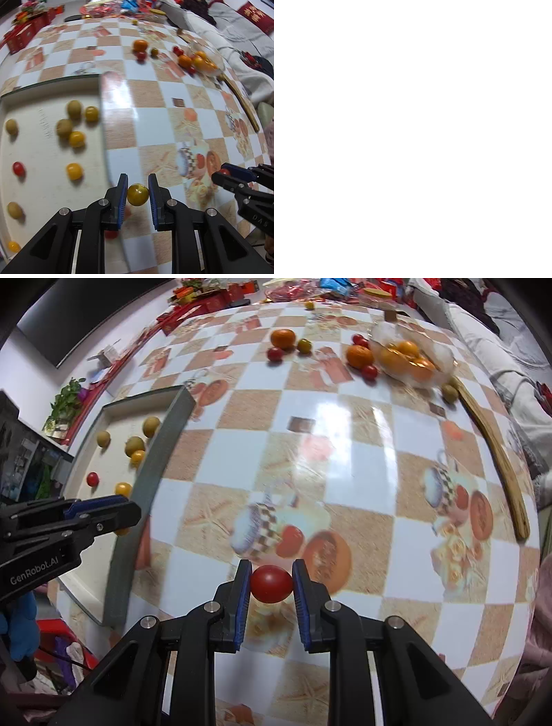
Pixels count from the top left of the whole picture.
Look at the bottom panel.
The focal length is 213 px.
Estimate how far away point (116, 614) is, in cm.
15.9
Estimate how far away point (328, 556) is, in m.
0.16
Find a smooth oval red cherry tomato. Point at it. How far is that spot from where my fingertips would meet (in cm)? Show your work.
Where the fingertips would meet: at (272, 571), depth ≈ 12.9 cm
Smooth oval red cherry tomato: at (271, 584), depth ≈ 11.5 cm
Ahead = object depth − fingertip depth = 11.5 − 12.9 = -1.4 cm
Right of the fingertips ≈ -0.1 cm
Down from the fingertips ≈ 0.4 cm
Total distance = √(ahead² + right² + down²) = √((-1.4)² + (-0.1)² + 0.4²) = 1.5 cm
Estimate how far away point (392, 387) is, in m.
0.19
